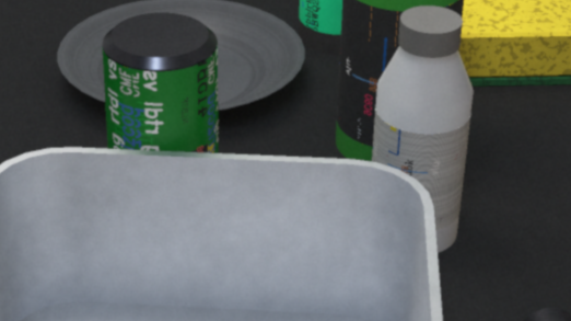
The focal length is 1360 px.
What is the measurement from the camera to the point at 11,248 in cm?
62.8

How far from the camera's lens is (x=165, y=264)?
2.137 feet

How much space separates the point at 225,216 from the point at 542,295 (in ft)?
0.555

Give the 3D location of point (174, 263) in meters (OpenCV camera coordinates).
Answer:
(-0.053, 0.049, 0.651)

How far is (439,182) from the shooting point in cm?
68.8

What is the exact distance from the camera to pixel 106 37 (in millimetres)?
624

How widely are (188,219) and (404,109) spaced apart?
120 millimetres

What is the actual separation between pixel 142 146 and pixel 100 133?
187mm

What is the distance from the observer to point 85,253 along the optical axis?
2.133 feet

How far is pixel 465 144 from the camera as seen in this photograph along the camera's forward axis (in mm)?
689

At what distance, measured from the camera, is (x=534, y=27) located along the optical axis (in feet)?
2.799

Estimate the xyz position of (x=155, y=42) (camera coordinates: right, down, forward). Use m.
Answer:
(-0.059, -0.054, 0.617)

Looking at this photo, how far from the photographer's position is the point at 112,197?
0.632 metres

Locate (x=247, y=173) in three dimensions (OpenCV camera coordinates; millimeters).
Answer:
(-17, 6, 622)

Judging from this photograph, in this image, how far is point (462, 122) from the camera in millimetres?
676
